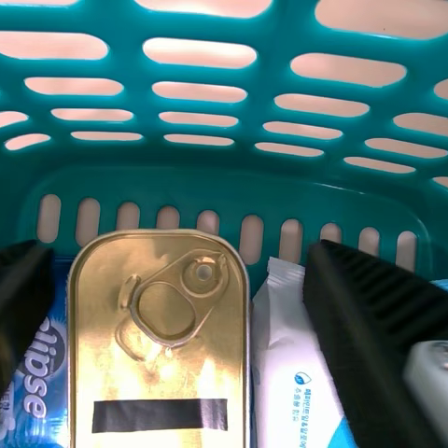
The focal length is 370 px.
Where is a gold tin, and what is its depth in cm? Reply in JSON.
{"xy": [161, 373], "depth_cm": 11.6}
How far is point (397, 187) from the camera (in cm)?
15.0
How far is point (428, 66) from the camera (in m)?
0.077
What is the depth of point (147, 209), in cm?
16.5
